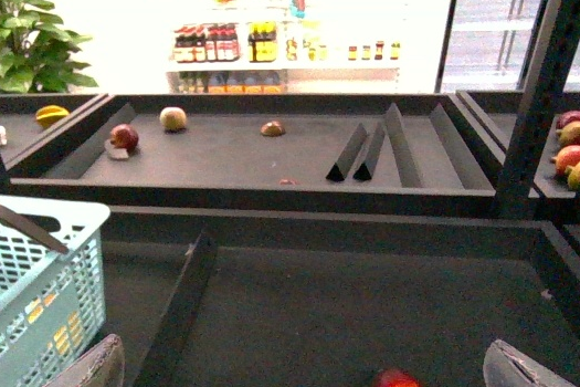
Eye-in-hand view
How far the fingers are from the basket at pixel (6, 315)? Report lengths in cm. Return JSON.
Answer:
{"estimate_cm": 40.8}
